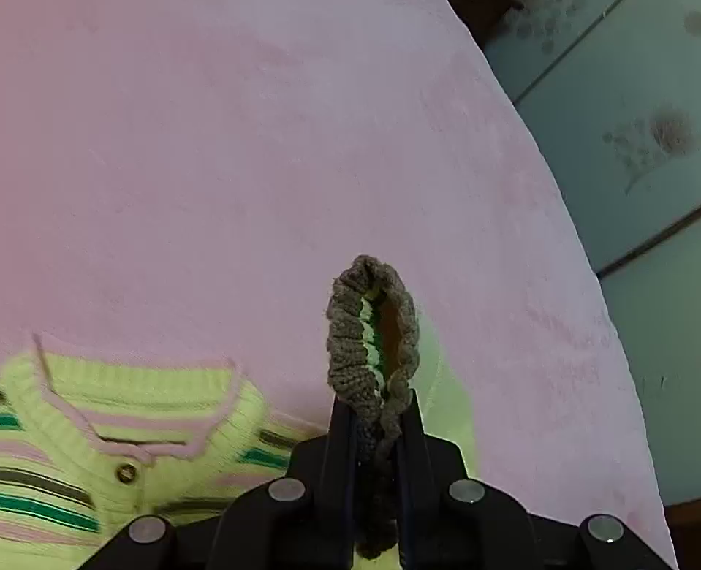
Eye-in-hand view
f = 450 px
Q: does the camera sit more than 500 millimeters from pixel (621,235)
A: Yep.
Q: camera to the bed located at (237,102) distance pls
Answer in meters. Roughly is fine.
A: Roughly 0.33 meters.
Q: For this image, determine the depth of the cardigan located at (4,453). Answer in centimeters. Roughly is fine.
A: Roughly 16 centimeters.
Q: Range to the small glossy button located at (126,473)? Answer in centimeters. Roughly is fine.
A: Roughly 18 centimeters.
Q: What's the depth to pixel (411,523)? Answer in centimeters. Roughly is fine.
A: Roughly 7 centimeters.
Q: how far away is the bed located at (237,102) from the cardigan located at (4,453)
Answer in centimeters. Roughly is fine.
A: Roughly 29 centimeters.
